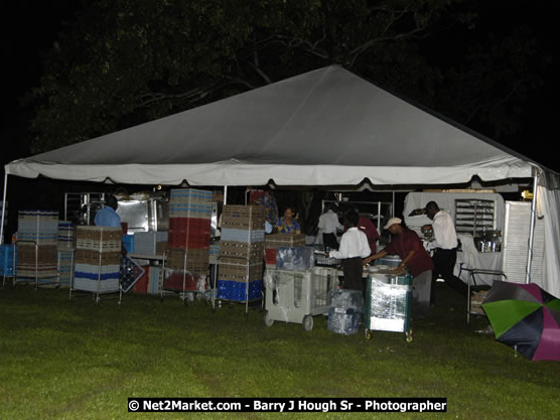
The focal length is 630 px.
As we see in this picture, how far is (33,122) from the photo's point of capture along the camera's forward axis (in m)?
16.3

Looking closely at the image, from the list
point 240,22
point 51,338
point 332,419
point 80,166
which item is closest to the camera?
point 332,419

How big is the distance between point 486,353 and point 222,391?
3.65 meters

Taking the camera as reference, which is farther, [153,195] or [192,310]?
[153,195]

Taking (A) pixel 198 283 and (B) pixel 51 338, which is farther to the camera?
(A) pixel 198 283

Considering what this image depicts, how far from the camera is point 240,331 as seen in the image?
837 cm

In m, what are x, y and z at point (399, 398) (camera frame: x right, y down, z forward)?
(1.08, 1.70, 5.65)

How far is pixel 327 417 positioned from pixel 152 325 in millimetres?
4057

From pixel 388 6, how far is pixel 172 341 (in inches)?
500

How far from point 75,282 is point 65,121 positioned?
7073 millimetres

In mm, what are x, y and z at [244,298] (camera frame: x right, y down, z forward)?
(-538, 1334, 9445)

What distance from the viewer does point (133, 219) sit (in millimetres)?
14675

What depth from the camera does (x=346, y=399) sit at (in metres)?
5.54

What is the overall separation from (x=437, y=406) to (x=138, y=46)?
11929 millimetres

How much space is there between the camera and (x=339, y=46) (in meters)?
18.0

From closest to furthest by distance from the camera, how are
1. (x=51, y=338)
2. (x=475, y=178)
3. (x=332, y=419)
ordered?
1. (x=332, y=419)
2. (x=51, y=338)
3. (x=475, y=178)

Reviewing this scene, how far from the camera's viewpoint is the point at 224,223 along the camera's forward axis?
31.2 ft

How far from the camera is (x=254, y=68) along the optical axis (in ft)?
63.2

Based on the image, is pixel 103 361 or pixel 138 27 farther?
pixel 138 27

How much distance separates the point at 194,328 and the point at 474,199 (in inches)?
354

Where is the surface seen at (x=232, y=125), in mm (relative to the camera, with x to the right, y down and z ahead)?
(-842, -1489, 11050)

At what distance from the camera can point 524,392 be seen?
19.5 ft

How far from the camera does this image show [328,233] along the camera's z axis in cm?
1559
